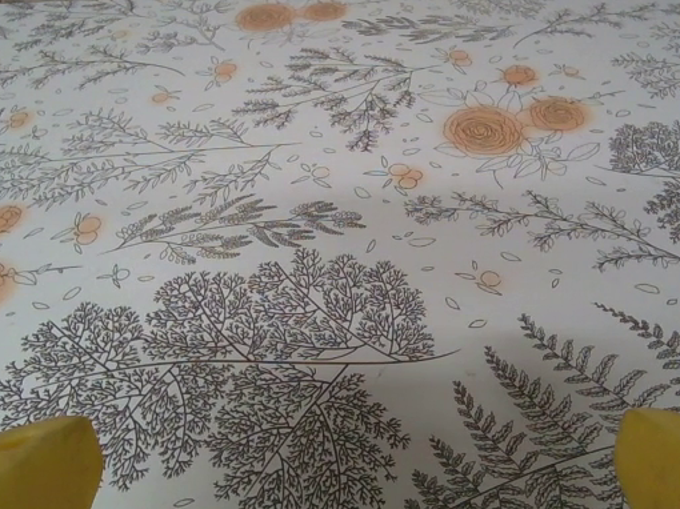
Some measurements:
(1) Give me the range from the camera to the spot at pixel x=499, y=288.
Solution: Looks like 0.199m.
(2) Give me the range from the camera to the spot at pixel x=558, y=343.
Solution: Looks like 0.182m.
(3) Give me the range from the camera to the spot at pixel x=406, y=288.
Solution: Looks like 0.201m.
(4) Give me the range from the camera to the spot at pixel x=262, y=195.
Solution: Looks like 0.239m.
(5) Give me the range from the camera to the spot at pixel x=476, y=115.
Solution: Looks like 0.267m.
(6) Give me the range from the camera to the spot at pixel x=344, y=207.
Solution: Looks like 0.231m.
